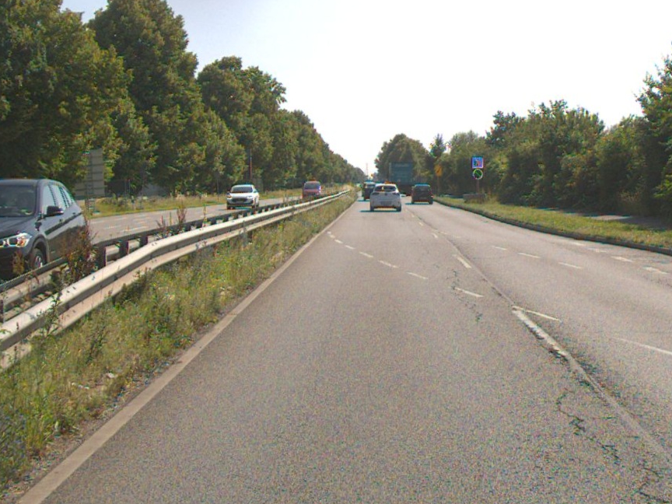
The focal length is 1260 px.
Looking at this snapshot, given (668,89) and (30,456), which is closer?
(30,456)

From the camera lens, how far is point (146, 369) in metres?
10.0

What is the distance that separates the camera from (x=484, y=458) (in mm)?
7235

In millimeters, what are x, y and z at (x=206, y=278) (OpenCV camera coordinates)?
(-1607, 310, 15856)

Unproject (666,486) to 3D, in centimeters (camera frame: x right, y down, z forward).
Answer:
(170, 115, 643)

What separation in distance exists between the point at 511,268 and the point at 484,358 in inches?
458

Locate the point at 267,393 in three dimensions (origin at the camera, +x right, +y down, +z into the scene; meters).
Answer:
(-0.49, 0.98, 9.28)

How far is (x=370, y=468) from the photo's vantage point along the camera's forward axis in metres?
6.86

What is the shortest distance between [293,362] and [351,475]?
4.18 meters

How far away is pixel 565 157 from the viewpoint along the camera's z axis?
6822cm

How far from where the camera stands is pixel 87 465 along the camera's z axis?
22.7 ft

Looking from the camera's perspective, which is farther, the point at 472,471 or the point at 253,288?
the point at 253,288

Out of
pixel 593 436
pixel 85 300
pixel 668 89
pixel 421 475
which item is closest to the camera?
pixel 421 475

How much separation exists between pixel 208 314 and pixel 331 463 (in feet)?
20.9

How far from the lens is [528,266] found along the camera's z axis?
23.6 meters

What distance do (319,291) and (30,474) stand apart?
444 inches

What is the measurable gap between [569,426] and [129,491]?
3.09m

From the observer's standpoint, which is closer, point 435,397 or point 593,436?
point 593,436

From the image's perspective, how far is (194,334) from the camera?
483 inches

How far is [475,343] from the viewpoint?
1227 centimetres

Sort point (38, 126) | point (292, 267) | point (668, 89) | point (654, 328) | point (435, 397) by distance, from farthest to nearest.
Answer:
point (38, 126), point (668, 89), point (292, 267), point (654, 328), point (435, 397)

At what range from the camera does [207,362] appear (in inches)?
424

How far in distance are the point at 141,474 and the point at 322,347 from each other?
17.1 ft
